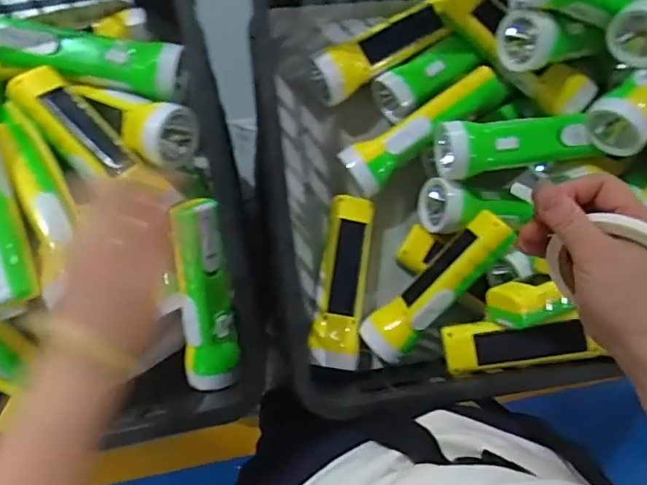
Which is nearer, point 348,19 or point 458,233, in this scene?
point 458,233

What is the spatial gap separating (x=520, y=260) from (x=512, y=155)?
0.321ft

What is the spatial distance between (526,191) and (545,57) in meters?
0.220

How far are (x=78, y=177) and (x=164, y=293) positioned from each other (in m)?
0.125

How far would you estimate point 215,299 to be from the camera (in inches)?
19.92

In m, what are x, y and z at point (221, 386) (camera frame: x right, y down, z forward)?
(-0.095, 0.135, 0.527)

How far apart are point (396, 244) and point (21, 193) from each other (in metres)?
0.354

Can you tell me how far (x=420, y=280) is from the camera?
1.810ft

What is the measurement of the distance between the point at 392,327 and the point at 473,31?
1.013 feet

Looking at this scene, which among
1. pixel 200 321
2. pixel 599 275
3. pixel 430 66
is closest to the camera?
pixel 599 275

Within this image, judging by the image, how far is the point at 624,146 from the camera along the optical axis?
499 mm

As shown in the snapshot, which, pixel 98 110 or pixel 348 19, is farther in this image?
pixel 348 19

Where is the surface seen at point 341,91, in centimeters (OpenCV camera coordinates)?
(1.8, -15.2, 57.0)

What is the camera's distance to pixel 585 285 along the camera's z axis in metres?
0.347

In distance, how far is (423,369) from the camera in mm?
561

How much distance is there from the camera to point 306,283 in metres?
0.582

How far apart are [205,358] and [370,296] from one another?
0.183 meters

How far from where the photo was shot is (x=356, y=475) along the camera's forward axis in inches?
14.70

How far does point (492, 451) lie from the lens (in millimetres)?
364

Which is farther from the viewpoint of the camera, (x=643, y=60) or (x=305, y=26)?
(x=305, y=26)

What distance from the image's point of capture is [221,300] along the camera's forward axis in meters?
0.507

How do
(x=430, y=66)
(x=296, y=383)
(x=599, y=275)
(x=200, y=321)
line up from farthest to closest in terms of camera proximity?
(x=430, y=66) > (x=200, y=321) > (x=296, y=383) > (x=599, y=275)

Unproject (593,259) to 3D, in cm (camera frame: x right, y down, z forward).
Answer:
(16.4, 1.0, 34.2)
